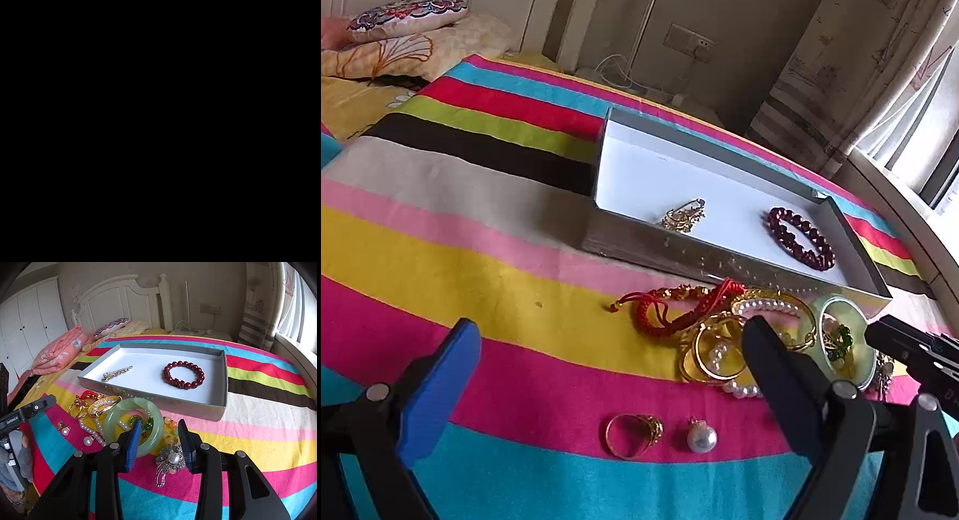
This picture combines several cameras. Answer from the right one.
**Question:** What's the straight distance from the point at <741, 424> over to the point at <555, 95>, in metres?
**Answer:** 0.373 metres

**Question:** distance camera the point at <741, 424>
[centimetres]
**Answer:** 15.6 centimetres

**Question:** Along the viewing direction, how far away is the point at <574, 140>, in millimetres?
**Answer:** 290 millimetres

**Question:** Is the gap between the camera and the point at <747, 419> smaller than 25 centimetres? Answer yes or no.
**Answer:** yes

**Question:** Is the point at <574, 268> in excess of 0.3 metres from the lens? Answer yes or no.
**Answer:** no

